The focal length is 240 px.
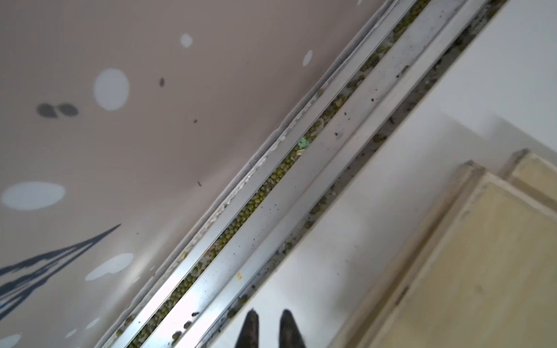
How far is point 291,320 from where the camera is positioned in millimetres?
88

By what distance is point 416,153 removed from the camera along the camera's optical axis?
13.1cm

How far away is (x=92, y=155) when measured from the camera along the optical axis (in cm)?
7.6

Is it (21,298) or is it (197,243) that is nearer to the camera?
(21,298)

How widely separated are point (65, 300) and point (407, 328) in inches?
6.36

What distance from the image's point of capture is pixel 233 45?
0.318 ft

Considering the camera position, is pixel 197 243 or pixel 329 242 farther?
pixel 197 243

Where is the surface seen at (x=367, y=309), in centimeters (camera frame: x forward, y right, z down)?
(11.9, 4.4, 6.3)

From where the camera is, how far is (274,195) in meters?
0.183

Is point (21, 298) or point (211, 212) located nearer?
point (21, 298)

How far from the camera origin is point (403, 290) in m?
0.106

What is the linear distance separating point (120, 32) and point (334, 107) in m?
0.153

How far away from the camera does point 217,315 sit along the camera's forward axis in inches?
5.78

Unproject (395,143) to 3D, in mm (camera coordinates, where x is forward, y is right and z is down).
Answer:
(132, 62, -15)

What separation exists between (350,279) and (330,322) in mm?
23

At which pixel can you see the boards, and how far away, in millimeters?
(482, 291), 101 millimeters

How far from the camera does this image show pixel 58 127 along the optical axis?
0.063m

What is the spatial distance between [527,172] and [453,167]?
1.02 inches
